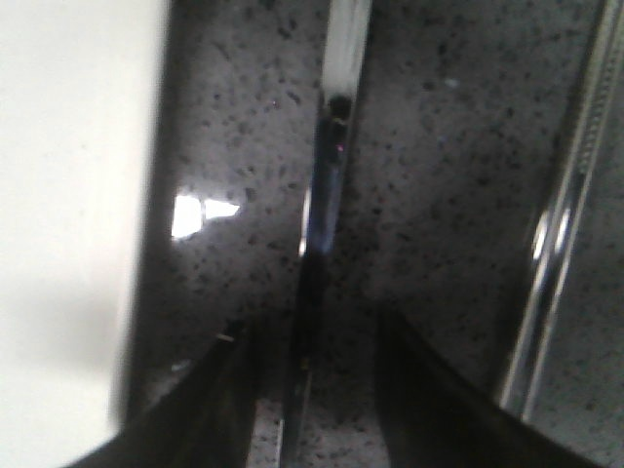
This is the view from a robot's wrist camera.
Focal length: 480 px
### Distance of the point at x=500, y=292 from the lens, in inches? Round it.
The camera is 5 in from the point at x=500, y=292.

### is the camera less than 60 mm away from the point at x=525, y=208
no

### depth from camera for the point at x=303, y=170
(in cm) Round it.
About 11 cm from the camera.

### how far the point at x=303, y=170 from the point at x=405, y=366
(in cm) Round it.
I get 5 cm.

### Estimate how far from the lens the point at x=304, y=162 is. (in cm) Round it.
Close to 11 cm.

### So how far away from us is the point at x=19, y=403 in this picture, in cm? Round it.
Estimated at 12 cm.

